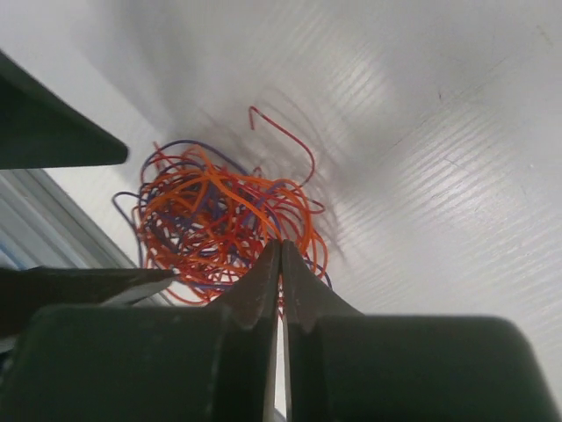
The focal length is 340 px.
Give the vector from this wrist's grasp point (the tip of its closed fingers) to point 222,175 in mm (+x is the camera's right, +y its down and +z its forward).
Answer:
(-33, -38, 36)

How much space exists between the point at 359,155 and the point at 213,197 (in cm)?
8.4

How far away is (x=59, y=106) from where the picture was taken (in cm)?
14.5

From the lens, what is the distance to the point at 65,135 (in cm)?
15.7

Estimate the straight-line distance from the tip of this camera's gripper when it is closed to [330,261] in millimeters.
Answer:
74

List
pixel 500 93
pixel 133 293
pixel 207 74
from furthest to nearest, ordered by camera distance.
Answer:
pixel 207 74 > pixel 500 93 > pixel 133 293

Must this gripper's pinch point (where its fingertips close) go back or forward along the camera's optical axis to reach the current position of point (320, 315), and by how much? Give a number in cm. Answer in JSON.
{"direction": "back", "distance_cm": 7.5}

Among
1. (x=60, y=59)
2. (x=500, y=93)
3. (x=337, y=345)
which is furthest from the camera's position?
(x=60, y=59)

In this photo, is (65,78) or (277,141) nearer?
(277,141)

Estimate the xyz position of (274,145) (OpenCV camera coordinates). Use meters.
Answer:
(-0.007, -0.039, 0.201)

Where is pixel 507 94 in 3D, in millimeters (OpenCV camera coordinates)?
(105, -56, 163)

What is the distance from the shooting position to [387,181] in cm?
19.0

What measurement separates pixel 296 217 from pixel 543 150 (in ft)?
0.42

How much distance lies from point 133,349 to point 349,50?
7.00 inches

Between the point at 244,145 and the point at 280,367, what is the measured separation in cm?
13.8

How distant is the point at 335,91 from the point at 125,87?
133mm

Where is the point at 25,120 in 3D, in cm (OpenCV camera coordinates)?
(-10.9, -3.8, 14.1)

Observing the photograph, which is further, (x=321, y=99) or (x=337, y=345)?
(x=321, y=99)

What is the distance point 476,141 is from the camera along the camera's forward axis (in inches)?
6.79

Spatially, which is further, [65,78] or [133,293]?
[65,78]

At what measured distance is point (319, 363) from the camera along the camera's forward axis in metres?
0.04

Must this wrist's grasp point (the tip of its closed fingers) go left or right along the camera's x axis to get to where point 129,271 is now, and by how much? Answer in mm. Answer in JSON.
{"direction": "left", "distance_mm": 60}

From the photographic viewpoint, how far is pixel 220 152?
211 millimetres

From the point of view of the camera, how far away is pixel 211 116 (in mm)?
205

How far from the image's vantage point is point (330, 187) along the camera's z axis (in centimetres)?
20.0

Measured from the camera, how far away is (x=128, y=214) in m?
0.25
